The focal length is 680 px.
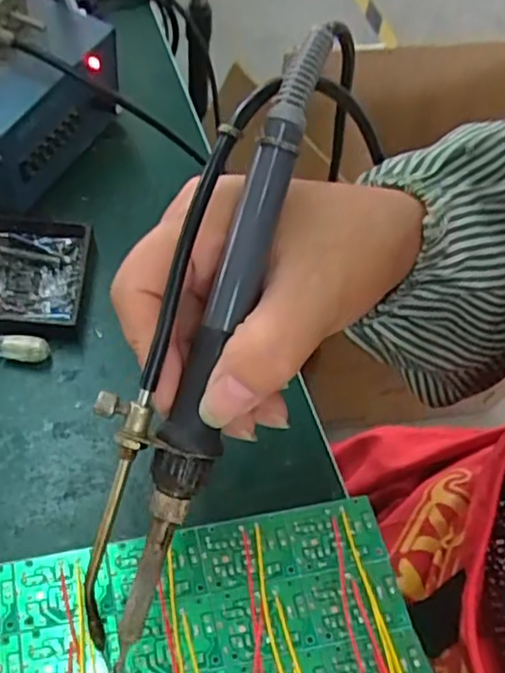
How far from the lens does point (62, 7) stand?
1.438ft

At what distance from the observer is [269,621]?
0.790 feet

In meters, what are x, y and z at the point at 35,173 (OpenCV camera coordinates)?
(-0.132, -0.098, 0.410)

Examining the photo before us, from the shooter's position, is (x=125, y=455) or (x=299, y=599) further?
(x=299, y=599)

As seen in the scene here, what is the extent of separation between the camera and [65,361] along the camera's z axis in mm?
371

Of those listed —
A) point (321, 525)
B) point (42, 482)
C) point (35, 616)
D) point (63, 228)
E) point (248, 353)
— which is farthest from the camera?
point (63, 228)

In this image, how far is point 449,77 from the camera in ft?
3.829

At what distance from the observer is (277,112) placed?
0.209m

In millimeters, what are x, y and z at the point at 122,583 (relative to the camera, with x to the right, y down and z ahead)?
(-48, 91, 241)

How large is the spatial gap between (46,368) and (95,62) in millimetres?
190

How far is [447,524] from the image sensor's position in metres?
0.396

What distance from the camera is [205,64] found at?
2.955 feet

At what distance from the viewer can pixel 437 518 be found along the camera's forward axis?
0.401 metres

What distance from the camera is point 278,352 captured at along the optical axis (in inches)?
7.74

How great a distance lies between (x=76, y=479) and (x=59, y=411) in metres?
0.040

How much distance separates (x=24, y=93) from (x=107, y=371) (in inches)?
6.57

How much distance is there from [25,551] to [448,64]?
3.577 feet

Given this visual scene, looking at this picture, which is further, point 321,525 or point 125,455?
point 321,525

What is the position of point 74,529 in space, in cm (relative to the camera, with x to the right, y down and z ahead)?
(-8.7, 9.5, 31.9)

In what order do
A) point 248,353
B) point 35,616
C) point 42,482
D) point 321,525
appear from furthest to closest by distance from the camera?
point 42,482 → point 321,525 → point 35,616 → point 248,353

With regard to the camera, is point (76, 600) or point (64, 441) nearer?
point (76, 600)

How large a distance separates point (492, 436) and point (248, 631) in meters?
0.289

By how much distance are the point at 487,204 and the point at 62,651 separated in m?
0.225
